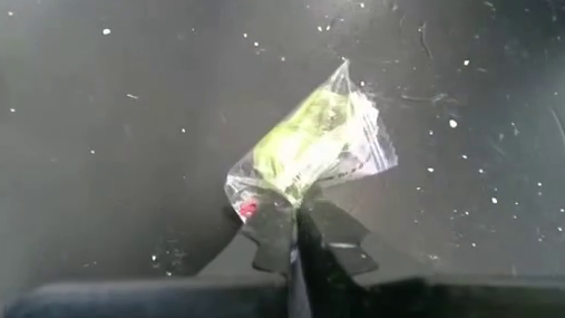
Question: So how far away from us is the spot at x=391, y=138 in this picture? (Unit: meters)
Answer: Somewhere near 0.125 m.

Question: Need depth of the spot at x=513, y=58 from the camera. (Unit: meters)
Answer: About 0.145 m.

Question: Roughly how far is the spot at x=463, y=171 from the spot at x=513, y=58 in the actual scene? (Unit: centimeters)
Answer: Best guess: 5.4 cm.

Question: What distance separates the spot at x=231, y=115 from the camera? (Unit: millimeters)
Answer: Roughly 113 mm.

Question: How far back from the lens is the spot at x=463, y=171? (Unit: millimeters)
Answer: Its depth is about 129 mm.

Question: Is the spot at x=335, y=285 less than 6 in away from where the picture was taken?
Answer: yes

